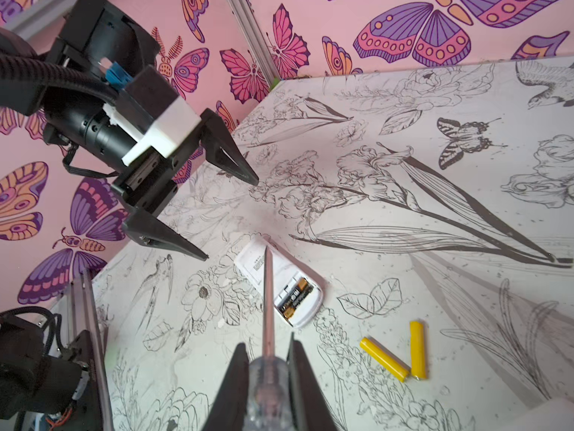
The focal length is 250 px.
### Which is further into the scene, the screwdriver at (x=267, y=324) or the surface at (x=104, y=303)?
The surface at (x=104, y=303).

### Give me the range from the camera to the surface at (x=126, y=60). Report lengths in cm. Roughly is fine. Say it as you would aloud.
Twenty-three centimetres.

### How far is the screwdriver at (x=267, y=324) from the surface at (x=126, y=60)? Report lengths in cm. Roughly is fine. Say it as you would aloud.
Twenty-six centimetres.

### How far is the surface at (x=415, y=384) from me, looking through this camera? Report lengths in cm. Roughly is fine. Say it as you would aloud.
Twenty-two centimetres.

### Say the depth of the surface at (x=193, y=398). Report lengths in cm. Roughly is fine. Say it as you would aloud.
Twenty-nine centimetres.

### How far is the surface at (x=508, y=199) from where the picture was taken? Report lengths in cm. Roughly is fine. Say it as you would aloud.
Twenty-eight centimetres.

